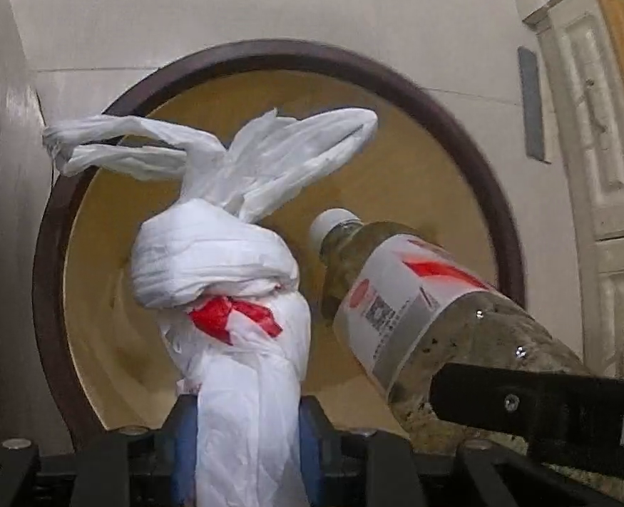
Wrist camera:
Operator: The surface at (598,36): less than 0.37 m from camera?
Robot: No
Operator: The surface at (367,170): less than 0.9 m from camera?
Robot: Yes
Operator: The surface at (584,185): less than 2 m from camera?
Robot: Yes
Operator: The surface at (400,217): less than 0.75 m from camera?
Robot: Yes
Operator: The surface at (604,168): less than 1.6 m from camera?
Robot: Yes
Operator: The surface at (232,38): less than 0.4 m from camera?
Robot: No
